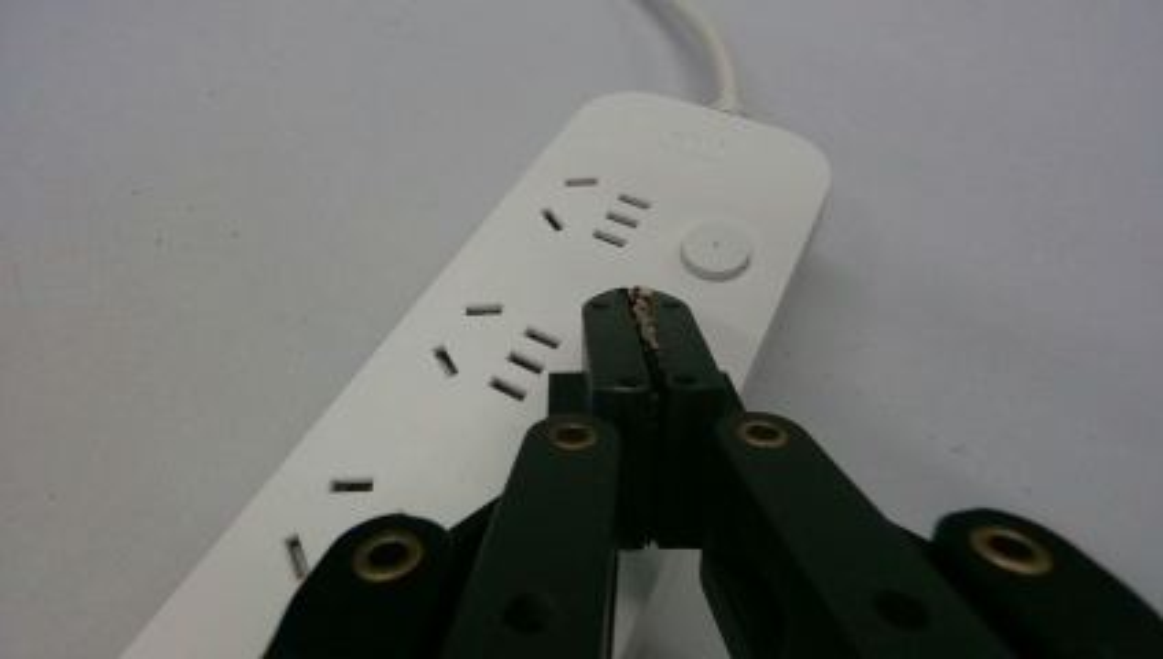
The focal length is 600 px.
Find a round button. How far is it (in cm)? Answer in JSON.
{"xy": [714, 253], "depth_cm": 12.6}
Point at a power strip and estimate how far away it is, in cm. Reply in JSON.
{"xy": [549, 259], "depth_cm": 13.0}
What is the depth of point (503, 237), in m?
0.134
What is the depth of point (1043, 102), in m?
0.202
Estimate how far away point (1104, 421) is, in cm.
13.5
